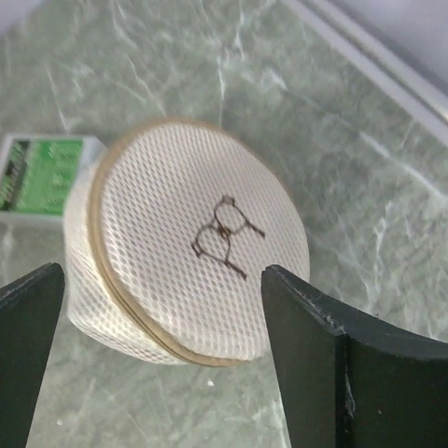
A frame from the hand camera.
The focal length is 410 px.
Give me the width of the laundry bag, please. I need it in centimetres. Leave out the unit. 16.2
